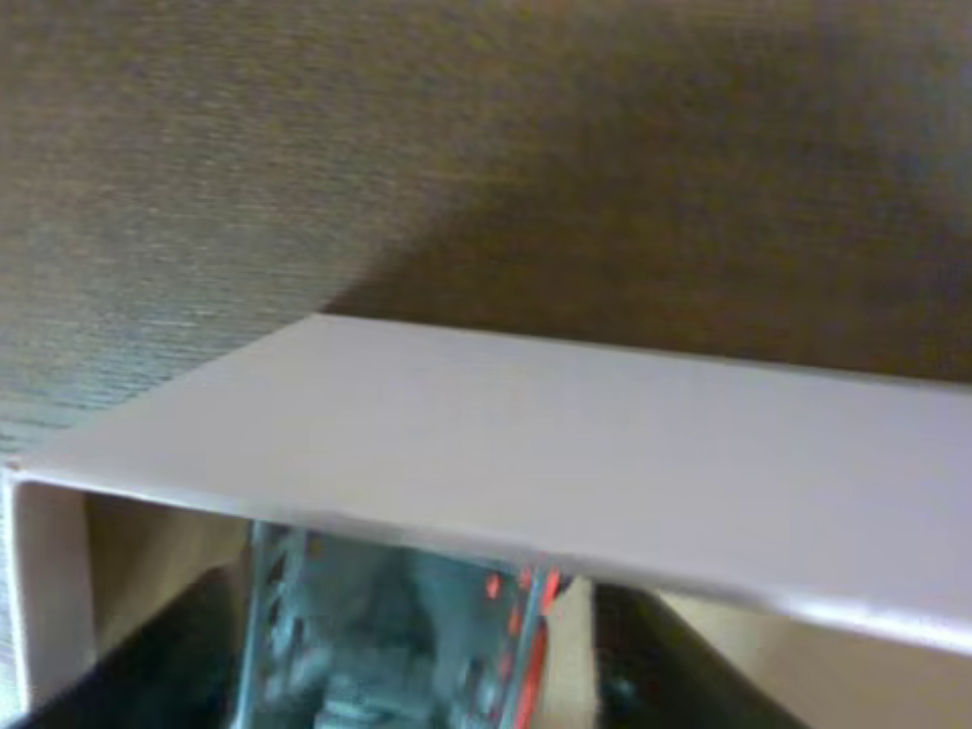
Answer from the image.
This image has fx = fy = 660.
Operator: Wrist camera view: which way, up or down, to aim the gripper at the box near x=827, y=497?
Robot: Judging by the wrist camera, the tool tip reaches alignment with the box by moving up.
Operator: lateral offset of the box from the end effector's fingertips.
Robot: The left/right displacement of the box relative to the tool tip is 5 cm to the right.
